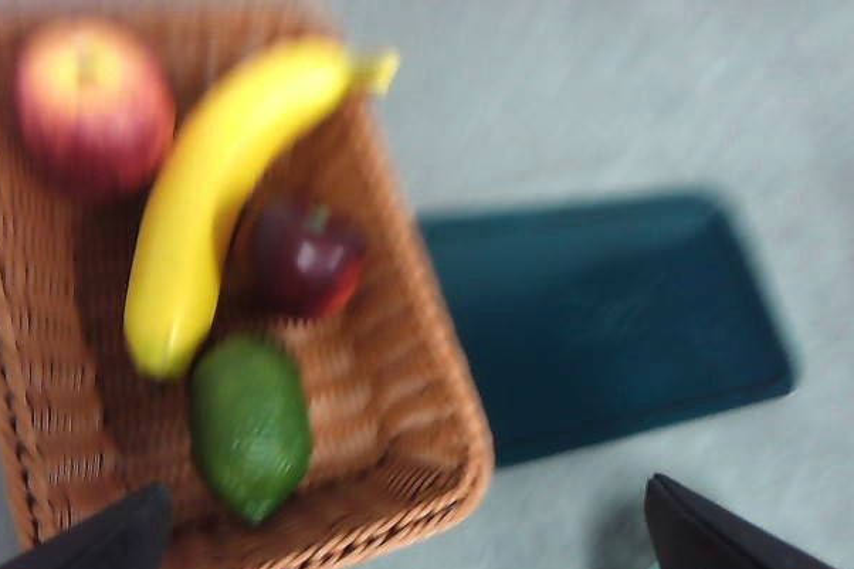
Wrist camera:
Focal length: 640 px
**How far forward until the jaws are level with the wicker basket at pixel (x=414, y=426)?**
7.5 inches

**How far forward, along the gripper's axis, is the maroon fruit at pixel (x=302, y=256) from the tips of the jaws?**
7.5 inches

**Which way must you shift to be aligned with the red apple at pixel (x=88, y=92): left or right?**
left

**The avocado at pixel (x=248, y=423), relative to the gripper: left side or right side?**
left

**In which lateral direction, left or right, does the banana at pixel (x=217, y=170) sit relative to the gripper?**
left

